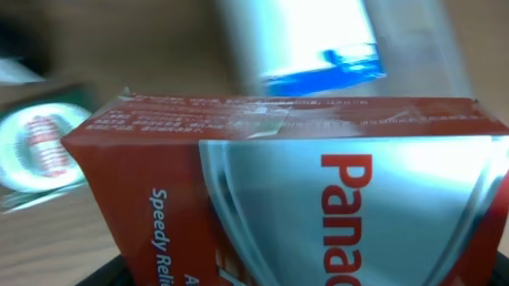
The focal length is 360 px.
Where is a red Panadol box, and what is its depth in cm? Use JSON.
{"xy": [299, 208], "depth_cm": 6.1}
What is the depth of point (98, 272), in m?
0.072
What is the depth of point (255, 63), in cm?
26.6
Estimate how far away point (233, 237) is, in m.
0.063
